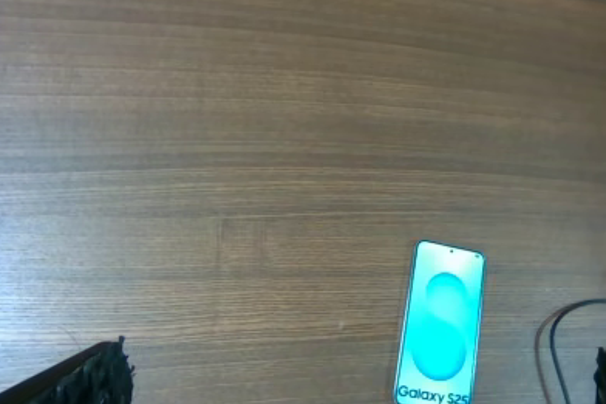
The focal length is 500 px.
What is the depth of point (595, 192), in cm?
53.9
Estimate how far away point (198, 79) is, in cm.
45.9
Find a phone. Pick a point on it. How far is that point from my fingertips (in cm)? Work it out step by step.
Where the fingertips would meet: at (368, 372), depth ≈ 9.5 cm
Phone: at (442, 318), depth ≈ 45.2 cm
Ahead = object depth - fingertip depth = 45.2 - 9.5 = 35.7 cm
Right of the fingertips ≈ 6.3 cm
Down from the fingertips ≈ 7.7 cm
Distance = √(ahead² + right² + down²) = √(35.7² + 6.3² + 7.7²) = 37.1 cm
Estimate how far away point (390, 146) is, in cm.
49.2
